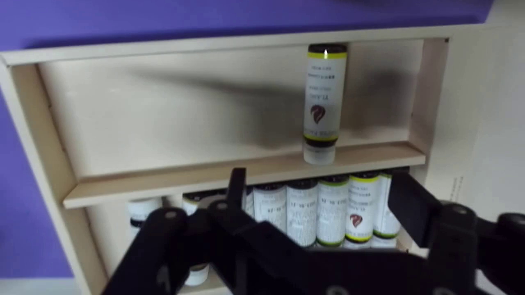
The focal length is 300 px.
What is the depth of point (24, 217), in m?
0.208
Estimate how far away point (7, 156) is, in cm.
19.1
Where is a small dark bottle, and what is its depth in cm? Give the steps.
Location: (324, 94)
Edge pixels: (321, 165), (328, 43)
Size in pixels = sqrt((328 - 321)^2 + (165 - 43)^2) = 122 px
Physical size: about 8.0 cm
Distance from the camera = focal length * physical size / size in pixels = 300 * 8.0 / 122 = 19.7 cm
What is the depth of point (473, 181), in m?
0.267
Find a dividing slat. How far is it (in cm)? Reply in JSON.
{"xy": [164, 180], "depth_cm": 20.6}
